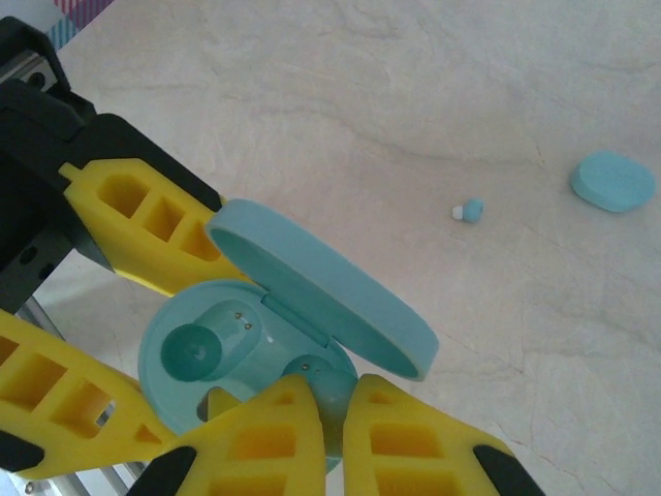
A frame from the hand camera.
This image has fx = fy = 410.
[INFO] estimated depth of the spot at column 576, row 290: 34.0cm.
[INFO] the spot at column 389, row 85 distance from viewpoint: 41.9cm.
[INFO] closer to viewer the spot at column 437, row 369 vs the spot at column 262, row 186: The spot at column 437, row 369.
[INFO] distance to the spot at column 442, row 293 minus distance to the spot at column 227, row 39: -11.1cm.
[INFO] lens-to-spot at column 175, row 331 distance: 10.1cm.
